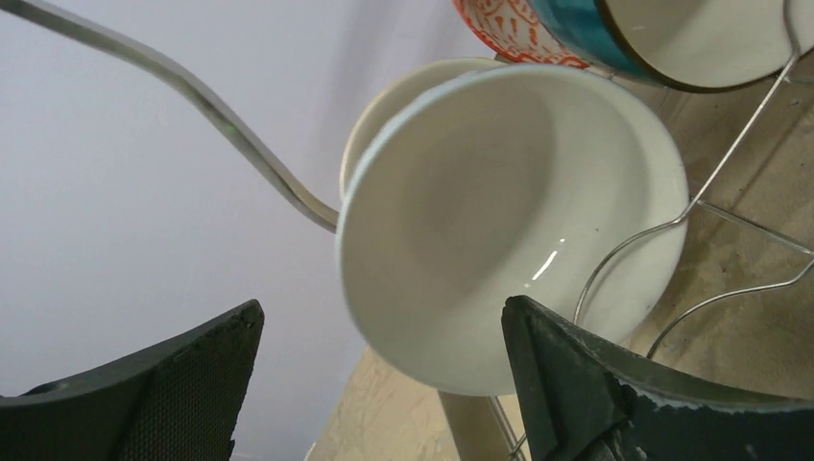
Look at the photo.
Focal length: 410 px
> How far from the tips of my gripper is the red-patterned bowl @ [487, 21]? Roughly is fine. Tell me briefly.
0.14 m, roughly.
